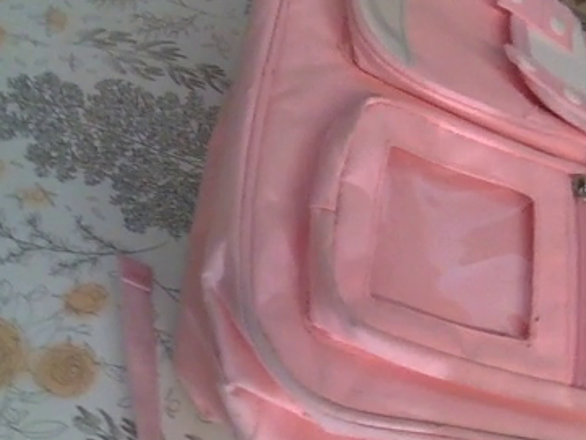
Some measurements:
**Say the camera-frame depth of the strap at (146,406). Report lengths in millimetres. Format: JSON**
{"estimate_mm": 317}

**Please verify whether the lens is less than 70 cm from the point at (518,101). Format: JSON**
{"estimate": true}

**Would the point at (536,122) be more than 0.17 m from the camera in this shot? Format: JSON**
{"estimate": true}

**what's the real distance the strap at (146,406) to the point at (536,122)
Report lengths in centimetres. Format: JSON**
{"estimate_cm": 23.6}

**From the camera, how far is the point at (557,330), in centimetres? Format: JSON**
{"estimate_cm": 25.6}

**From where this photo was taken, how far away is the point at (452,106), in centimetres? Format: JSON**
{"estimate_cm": 28.6}

